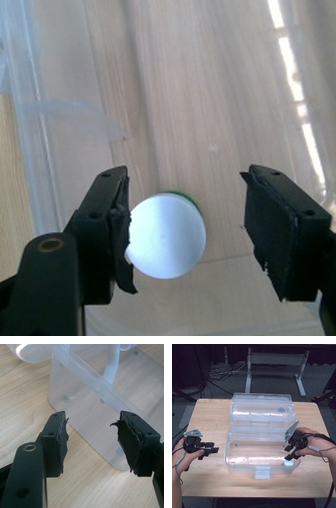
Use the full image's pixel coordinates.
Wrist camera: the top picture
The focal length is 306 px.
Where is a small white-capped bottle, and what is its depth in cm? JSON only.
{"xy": [167, 236], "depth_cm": 14.4}
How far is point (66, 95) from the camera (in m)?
0.210
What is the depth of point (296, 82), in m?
0.199
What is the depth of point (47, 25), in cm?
21.3
